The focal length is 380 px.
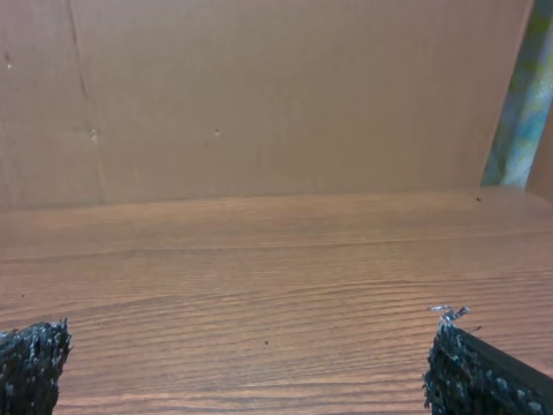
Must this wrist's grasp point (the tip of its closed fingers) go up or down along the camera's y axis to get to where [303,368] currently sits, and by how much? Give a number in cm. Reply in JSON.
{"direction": "down", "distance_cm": 10.0}

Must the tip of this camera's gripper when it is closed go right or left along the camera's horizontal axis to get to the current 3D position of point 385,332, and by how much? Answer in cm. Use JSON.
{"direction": "right", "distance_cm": 10.7}

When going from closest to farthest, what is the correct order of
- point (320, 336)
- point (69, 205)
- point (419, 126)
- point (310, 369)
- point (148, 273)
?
point (310, 369), point (320, 336), point (148, 273), point (69, 205), point (419, 126)

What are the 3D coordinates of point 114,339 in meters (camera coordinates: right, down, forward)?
(-0.149, 0.122, 0.334)

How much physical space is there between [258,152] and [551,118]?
484 mm

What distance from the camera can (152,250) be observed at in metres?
0.47

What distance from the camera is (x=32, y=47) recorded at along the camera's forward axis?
1.637 feet

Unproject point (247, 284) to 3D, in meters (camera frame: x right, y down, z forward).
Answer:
(-0.033, 0.085, 0.416)

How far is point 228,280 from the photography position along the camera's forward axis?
42.2 cm

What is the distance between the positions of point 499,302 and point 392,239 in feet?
0.48

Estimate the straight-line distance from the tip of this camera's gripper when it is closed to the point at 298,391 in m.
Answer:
0.23

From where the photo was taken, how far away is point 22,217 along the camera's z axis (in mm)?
555

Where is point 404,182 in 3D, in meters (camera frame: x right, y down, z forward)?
(0.226, -0.044, 0.676)

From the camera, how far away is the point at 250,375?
0.30 metres

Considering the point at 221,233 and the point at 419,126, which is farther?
the point at 419,126

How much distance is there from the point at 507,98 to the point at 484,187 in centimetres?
15.4

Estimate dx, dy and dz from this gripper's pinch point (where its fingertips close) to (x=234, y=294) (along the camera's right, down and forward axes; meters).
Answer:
(-0.039, 0.059, 0.304)

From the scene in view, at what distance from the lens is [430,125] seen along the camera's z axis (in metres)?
0.64

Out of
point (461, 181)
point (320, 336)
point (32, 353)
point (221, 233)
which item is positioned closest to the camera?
point (32, 353)

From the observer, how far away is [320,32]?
553 mm

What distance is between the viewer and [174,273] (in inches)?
16.98

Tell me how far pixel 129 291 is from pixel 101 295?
0.094ft

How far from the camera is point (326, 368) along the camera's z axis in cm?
31.4

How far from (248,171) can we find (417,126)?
0.29m

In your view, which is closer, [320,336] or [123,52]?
[320,336]

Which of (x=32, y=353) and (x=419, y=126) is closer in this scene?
(x=32, y=353)

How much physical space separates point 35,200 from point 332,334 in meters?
0.52
